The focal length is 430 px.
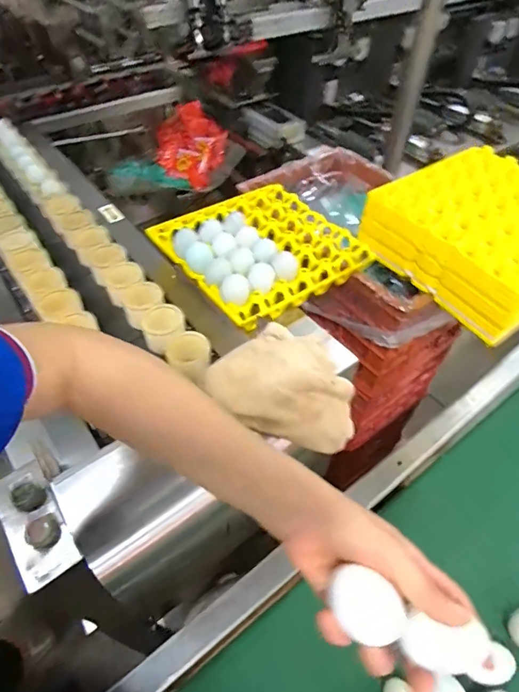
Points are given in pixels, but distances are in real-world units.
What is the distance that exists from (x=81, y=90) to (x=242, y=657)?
60.00 inches

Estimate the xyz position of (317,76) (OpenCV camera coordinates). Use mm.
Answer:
(222, -1027, 1627)

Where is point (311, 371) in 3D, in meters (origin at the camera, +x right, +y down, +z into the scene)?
(0.063, 0.031, 0.513)

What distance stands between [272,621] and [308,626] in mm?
46

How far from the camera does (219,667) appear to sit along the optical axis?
50.7 cm

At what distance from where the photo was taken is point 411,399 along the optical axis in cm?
109.7

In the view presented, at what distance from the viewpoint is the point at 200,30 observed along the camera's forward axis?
148.5 centimetres

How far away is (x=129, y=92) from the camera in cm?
143.8

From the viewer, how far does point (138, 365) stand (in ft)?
1.143

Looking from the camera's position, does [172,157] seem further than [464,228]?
Yes

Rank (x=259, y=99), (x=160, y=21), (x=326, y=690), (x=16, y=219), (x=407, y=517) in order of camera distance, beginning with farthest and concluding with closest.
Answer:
(x=259, y=99)
(x=160, y=21)
(x=16, y=219)
(x=407, y=517)
(x=326, y=690)

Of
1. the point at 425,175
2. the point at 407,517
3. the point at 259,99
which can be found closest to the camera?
the point at 407,517

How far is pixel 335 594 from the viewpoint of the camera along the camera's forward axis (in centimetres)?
28.2

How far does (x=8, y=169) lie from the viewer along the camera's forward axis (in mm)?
968

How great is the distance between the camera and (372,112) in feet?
5.676

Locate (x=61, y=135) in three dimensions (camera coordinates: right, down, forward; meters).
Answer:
(-0.662, -0.701, 1.424)

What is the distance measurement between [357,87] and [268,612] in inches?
74.52

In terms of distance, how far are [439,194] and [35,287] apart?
0.664 meters

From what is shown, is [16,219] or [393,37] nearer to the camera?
[16,219]

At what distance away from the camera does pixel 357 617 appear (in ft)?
0.911

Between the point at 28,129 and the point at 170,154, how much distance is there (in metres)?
0.544

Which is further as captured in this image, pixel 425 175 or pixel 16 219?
pixel 16 219

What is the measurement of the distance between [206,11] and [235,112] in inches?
15.68
